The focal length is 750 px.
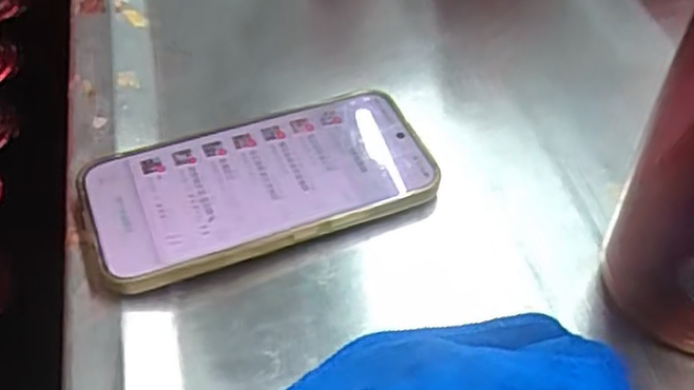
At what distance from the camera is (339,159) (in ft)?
1.143

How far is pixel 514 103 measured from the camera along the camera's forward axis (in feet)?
1.284

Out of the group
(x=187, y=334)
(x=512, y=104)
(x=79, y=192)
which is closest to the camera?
(x=187, y=334)

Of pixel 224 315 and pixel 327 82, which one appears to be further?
pixel 327 82

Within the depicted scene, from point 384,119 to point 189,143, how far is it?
0.095 m

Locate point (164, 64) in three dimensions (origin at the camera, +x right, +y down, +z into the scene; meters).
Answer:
(-0.104, -0.074, 0.426)

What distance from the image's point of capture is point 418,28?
434 millimetres

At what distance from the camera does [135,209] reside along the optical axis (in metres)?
0.335

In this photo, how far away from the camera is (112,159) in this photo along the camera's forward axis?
1.162ft

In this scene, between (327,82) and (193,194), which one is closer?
(193,194)

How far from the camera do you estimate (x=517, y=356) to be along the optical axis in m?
0.253

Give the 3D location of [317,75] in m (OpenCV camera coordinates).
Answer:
(-0.017, -0.068, 0.426)

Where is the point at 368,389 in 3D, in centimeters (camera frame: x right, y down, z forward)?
(0.7, 6.5, 25.0)

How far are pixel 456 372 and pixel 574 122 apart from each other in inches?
7.39

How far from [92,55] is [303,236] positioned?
0.593 ft

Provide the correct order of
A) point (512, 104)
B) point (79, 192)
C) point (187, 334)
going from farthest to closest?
1. point (512, 104)
2. point (79, 192)
3. point (187, 334)

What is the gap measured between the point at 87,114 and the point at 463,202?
197mm

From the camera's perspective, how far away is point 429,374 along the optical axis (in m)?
0.245

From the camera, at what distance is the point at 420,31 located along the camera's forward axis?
1.413 feet

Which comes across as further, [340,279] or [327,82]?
[327,82]

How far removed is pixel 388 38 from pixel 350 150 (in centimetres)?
11.3

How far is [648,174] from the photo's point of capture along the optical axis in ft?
0.907

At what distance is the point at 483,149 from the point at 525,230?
1.99 inches
